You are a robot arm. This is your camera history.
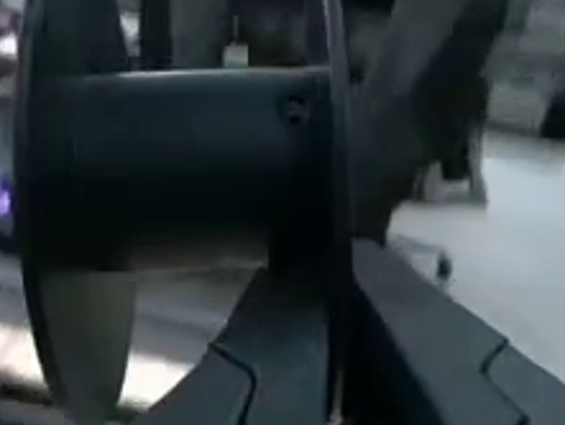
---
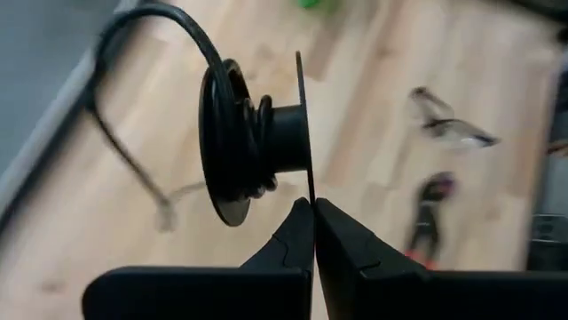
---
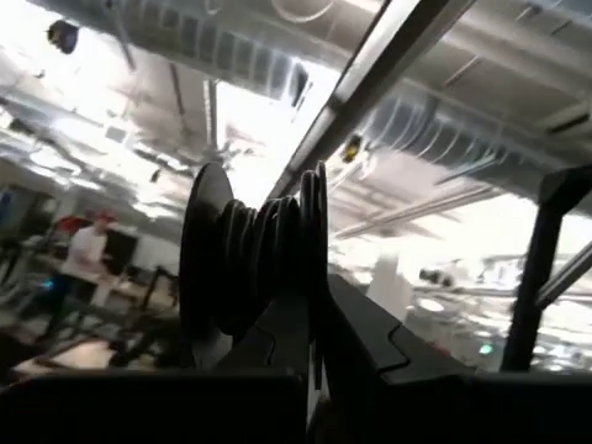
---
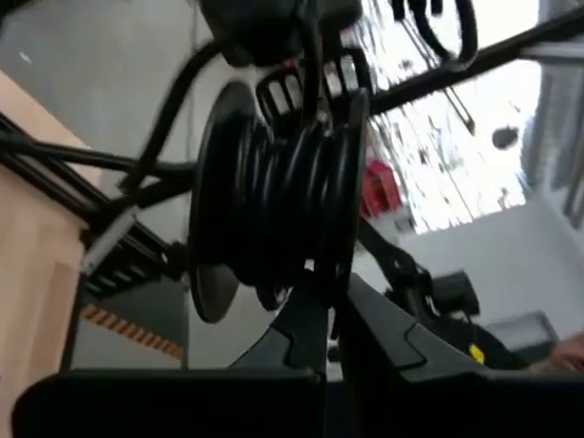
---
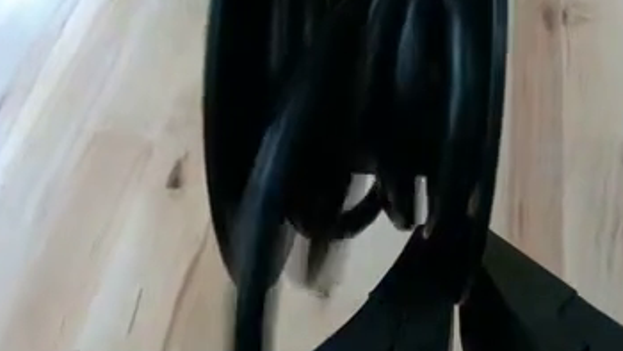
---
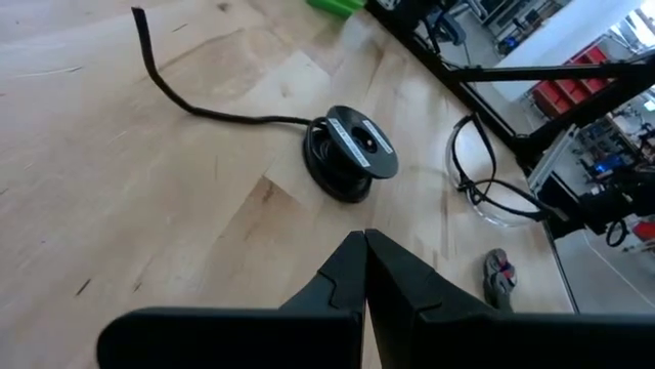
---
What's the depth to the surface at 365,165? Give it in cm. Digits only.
22.8
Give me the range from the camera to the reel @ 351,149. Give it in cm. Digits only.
22.8
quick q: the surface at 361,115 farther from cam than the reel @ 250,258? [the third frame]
yep
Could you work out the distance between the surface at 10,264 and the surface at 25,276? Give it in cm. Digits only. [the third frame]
24.2
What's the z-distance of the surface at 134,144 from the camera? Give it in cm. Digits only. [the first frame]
11.3
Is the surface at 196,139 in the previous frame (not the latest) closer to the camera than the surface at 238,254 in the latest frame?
nope
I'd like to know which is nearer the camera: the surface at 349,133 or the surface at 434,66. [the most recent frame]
surface at 349,133
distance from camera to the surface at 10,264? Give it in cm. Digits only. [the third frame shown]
467.2
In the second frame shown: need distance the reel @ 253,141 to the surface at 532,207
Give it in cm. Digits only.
57.0
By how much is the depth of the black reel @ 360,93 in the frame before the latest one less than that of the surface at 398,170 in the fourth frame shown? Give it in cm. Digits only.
356.1
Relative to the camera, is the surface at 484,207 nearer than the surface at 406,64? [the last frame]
yep
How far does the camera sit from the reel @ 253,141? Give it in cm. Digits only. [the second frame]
11.5
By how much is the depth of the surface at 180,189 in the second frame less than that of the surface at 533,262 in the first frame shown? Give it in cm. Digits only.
306.3
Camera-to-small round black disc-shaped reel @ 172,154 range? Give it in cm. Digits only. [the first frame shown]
11.3
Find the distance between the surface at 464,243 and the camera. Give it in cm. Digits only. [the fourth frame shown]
331.6
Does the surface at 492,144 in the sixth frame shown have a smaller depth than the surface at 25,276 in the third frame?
yep
